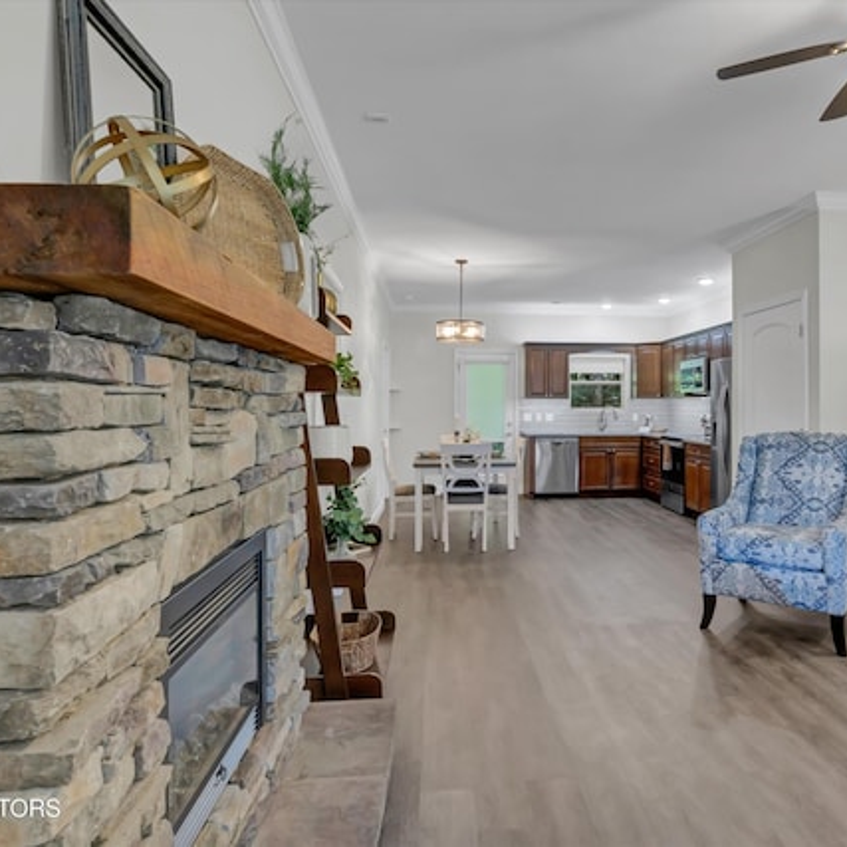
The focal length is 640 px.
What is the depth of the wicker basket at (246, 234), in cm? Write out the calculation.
Edge pixels: (201, 146), (299, 302)
True size ≈ 38.6 cm
Size in pixels = √((299 - 201)² + (302 - 146)²) = 184 px
Distance from the camera = focal length × true size / size in pixels = 640 × 38.6 / 184 = 134.3 cm
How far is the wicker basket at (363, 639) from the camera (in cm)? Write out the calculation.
Edge pixels: (360, 611), (360, 673)
True size ≈ 26.9 cm
Size in pixels = 673 - 611 = 62 px
Distance from the camera = focal length × true size / size in pixels = 640 × 26.9 / 62 = 277.7 cm
